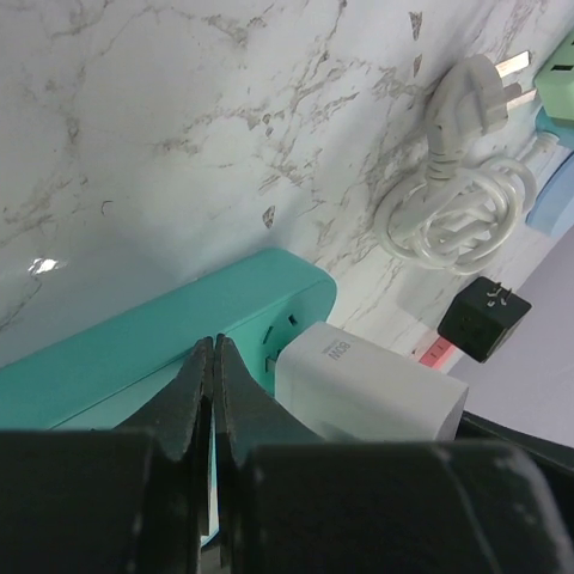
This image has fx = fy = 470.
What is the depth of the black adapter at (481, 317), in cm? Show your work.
Real size ≈ 7.7 cm
Opposite edges: (461, 348), (502, 288)
Size in the image = √((502 − 461)² + (348 − 288)²) = 73 px
Distance = focal length × real size / size in the image = 470 × 7.7 / 73 = 49.6 cm
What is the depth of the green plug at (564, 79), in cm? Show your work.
Real size ≈ 5.0 cm
Opposite edges: (564, 41), (564, 126)
Size in the image = 126 − 41 = 85 px
Distance = focal length × real size / size in the image = 470 × 5.0 / 85 = 27.6 cm
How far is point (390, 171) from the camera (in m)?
0.233
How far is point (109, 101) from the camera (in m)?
0.114
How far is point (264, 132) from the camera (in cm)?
15.7
